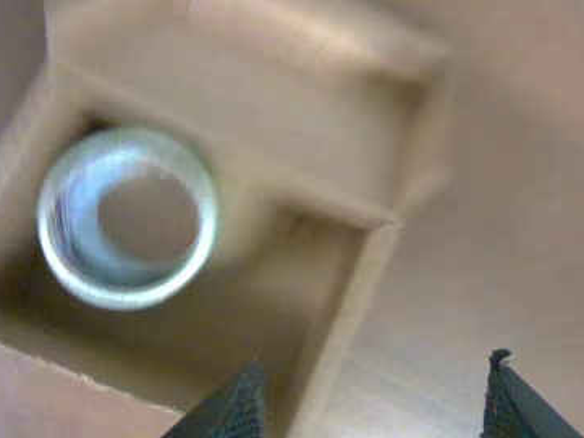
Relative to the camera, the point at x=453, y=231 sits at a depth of three hundred eighty-nine millimetres.
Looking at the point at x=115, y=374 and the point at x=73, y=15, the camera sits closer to the point at x=73, y=15.
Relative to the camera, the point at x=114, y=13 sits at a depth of three hundred fourteen millimetres.
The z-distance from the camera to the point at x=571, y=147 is three hundred ninety-four millimetres.
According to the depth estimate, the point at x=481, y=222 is three hundred ninety millimetres from the camera.
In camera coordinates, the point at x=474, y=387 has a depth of three hundred eighty-four millimetres.
